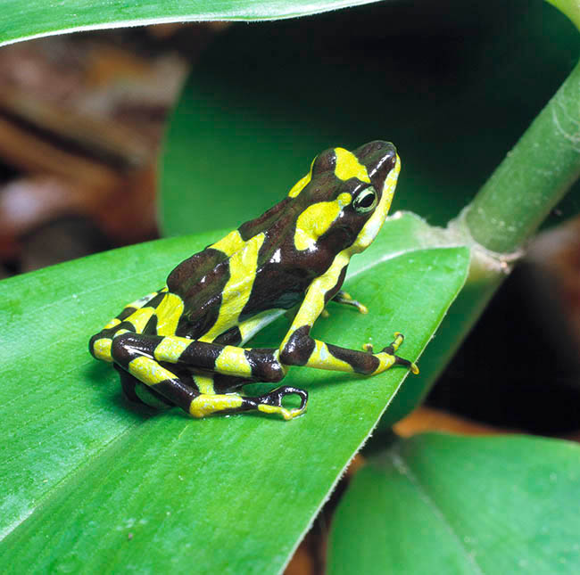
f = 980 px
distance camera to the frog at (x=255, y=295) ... 10.8 cm
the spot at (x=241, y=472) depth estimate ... 9.1 cm
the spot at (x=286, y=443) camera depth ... 9.3 cm
